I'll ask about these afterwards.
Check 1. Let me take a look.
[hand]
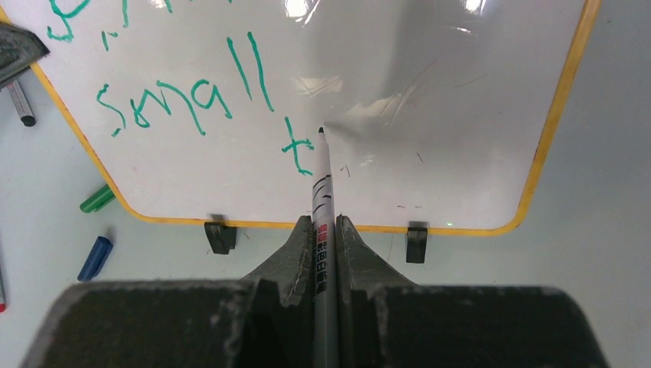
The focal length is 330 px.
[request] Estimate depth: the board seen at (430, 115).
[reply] 19.1 cm.
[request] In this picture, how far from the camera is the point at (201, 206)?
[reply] 26.1 cm.
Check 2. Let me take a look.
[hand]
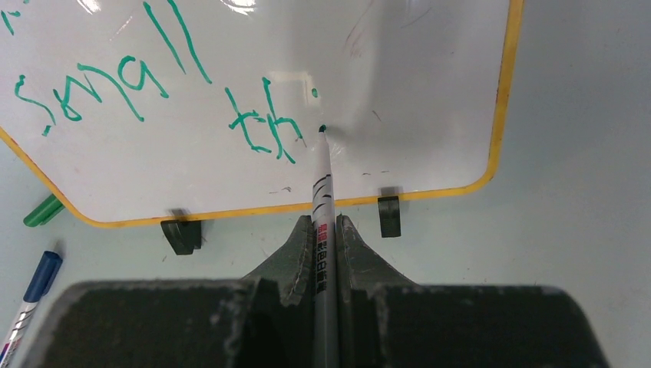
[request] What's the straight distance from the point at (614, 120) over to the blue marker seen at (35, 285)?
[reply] 45.6 cm.
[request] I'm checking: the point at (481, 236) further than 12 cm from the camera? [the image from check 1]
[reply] Yep.
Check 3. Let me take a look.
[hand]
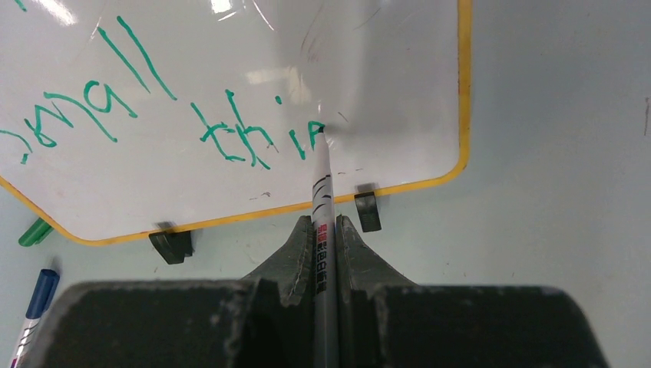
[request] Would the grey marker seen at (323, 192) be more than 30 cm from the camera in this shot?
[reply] Nope.
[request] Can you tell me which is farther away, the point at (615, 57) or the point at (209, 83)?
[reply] The point at (615, 57).
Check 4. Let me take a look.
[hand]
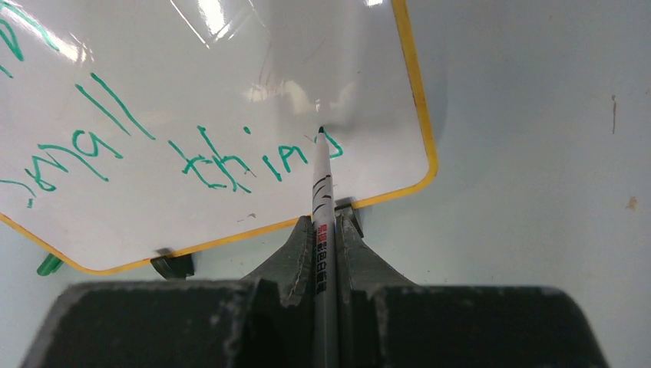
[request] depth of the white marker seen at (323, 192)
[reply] 13.8 cm.
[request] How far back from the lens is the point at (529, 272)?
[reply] 21.7 cm.
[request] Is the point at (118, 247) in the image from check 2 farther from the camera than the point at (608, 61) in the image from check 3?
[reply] Yep.
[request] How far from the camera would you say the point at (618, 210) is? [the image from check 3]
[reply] 20.8 cm.
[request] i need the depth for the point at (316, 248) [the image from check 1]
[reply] 11.5 cm.
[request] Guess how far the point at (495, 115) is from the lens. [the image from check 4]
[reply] 22.9 cm.
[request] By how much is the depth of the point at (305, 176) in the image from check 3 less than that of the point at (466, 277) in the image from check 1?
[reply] 3.3 cm.
